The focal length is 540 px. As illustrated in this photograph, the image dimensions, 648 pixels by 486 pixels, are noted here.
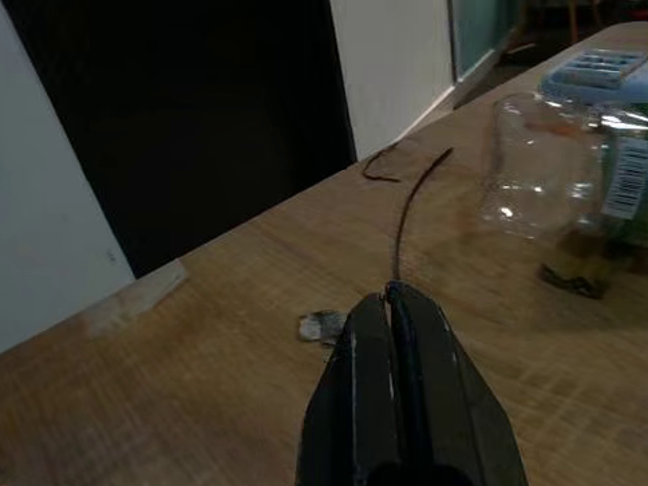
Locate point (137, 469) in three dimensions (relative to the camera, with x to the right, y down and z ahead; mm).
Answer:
(-64, 78, 191)

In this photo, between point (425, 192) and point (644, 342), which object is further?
point (425, 192)

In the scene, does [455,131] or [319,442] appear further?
[455,131]

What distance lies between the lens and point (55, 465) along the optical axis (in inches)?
7.86

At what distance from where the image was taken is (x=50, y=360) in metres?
0.251

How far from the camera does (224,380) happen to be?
0.719ft

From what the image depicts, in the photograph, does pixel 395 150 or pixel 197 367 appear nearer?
pixel 197 367

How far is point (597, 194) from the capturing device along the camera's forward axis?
21.0cm

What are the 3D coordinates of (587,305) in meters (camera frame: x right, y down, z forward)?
(0.107, 0.026, 0.217)

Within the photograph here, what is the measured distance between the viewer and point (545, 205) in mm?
229

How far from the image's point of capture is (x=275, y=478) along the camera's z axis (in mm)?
178

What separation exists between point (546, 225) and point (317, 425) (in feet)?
0.625

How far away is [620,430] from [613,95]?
26.6 cm

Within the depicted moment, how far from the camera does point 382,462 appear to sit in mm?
67

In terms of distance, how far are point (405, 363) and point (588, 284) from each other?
0.550ft

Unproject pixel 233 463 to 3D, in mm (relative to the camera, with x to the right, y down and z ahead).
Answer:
(-30, 74, 185)

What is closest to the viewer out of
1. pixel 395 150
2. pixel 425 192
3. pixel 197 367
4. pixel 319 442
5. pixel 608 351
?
pixel 319 442

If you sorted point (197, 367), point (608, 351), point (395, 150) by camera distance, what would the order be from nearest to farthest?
point (608, 351) < point (197, 367) < point (395, 150)

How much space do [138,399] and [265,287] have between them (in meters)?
0.077

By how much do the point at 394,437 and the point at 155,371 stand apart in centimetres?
18.1

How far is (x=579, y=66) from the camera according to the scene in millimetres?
383

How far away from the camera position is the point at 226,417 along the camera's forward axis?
0.668 feet

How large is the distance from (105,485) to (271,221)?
16.8 centimetres
